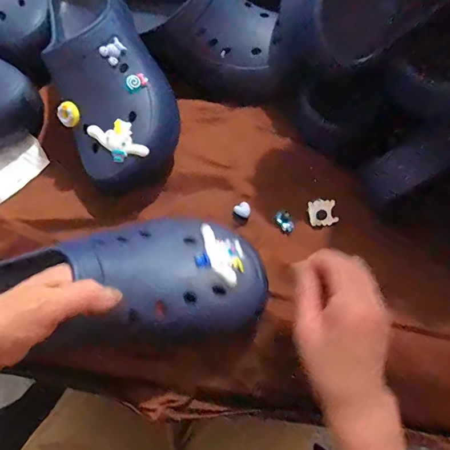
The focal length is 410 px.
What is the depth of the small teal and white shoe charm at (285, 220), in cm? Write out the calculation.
Endpoints: (276, 212), (292, 231)
Actual size ≈ 2.7 cm
Size in pixels = sqrt((292 - 276)^2 + (231 - 212)^2) = 25 px
Depth = focal length * actual size / size in pixels = 410 * 2.7 / 25 = 44.3 cm
